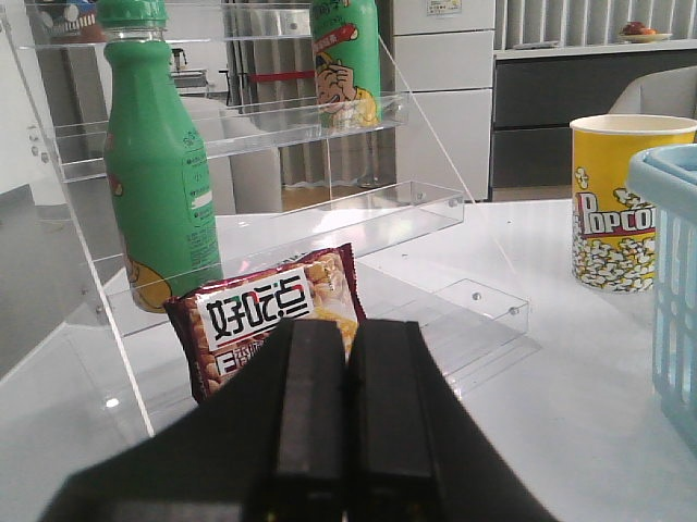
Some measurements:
Pixel column 652, row 237 appears at a camera distance of 22 inches.
Pixel column 680, row 81 appears at a camera distance of 61 inches.
Pixel column 350, row 332 appears at a camera distance of 16 inches.
